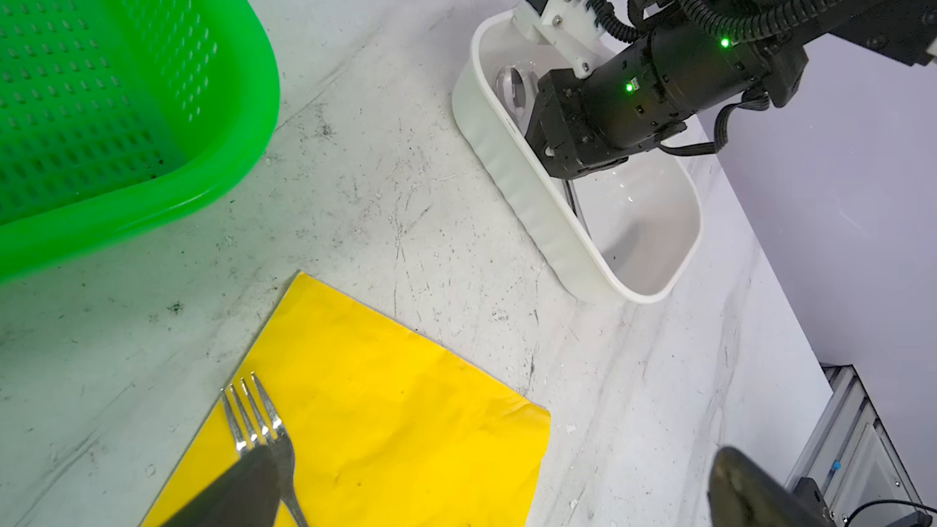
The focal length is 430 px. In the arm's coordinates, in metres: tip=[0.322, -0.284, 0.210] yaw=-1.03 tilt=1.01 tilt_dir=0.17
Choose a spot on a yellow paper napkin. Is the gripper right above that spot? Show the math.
Yellow paper napkin: at (402, 445)
Where the gripper would land: (328, 459)
Offset right in the picture: about 0.041 m
Offset up in the picture: about 0.007 m
Picture right, in the arm's axes = (cos(yaw), sin(yaw)) = (cos(-1.03), sin(-1.03)) = (0.515, -0.857)
Picture up, in the arm's axes = (-sin(yaw), cos(yaw)) = (0.857, 0.515)
Move = offset right * picture right + offset up * picture up = 0.041 * (0.515, -0.857) + 0.007 * (0.857, 0.515) = (0.027, -0.032) m
Goal = tip + move = (0.322, -0.284) + (0.027, -0.032) = (0.349, -0.316) m
Distance to move = sqrt(0.027^2 + (-0.032)^2) = 0.042 m
Lined up (within 0.02 m)? 0.042 >= 0.02, so no
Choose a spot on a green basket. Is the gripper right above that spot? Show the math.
Green basket: at (65, 50)
Where the gripper would land: (328, 459)
Offset right in the picture: about -0.170 m
Offset up in the picture: about 0.189 m
Picture right, in the arm's axes = (cos(yaw), sin(yaw)) = (cos(-1.03), sin(-1.03)) = (0.515, -0.857)
Picture up, in the arm's axes = (-sin(yaw), cos(yaw)) = (0.857, 0.515)
Move = offset right * picture right + offset up * picture up = -0.170 * (0.515, -0.857) + 0.189 * (0.857, 0.515) = (0.074, 0.243) m
Goal = tip + move = (0.322, -0.284) + (0.074, 0.243) = (0.396, -0.041) m
Distance to move = sqrt(0.074^2 + 0.243^2) = 0.254 m
Lined up (within 0.02 m)? 0.254 >= 0.02, so no
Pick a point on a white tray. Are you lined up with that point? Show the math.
White tray: at (535, 208)
Where the gripper would land: (328, 459)
Offset right in the picture: about 0.121 m
Offset up in the picture: about 0.163 m
Picture right, in the arm's axes = (cos(yaw), sin(yaw)) = (cos(-1.03), sin(-1.03)) = (0.515, -0.857)
Picture up, in the arm's axes = (-sin(yaw), cos(yaw)) = (0.857, 0.515)
Move = offset right * picture right + offset up * picture up = 0.121 * (0.515, -0.857) + 0.163 * (0.857, 0.515) = (0.202, -0.020) m
Goal = tip + move = (0.322, -0.284) + (0.202, -0.020) = (0.524, -0.304) m
Distance to move = sqrt(0.202^2 + (-0.020)^2) = 0.203 m
Lined up (within 0.02 m)? 0.203 >= 0.02, so no
